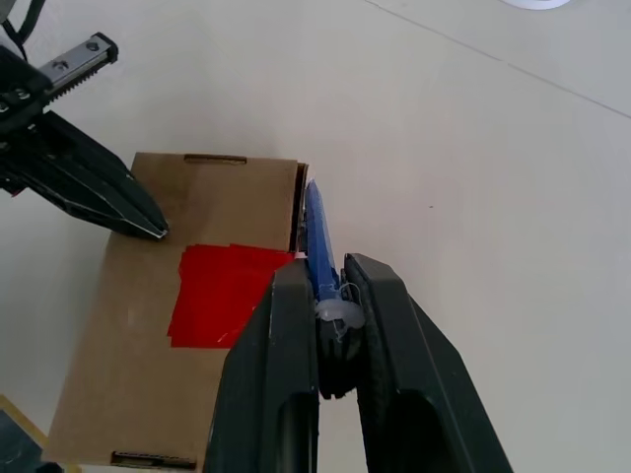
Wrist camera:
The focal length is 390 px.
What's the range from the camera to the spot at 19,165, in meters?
0.160 meters
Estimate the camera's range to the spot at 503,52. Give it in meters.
0.327 meters
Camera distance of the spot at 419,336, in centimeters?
6.5 centimeters
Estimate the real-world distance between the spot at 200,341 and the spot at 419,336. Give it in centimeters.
11.5 centimeters
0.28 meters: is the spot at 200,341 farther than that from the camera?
No
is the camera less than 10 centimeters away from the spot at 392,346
Yes
